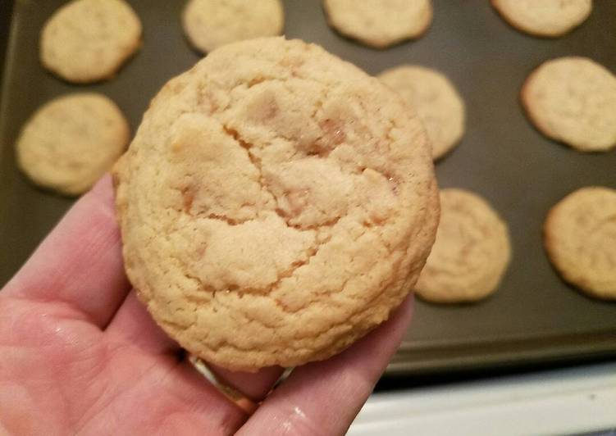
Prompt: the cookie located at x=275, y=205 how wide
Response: 0.074m.

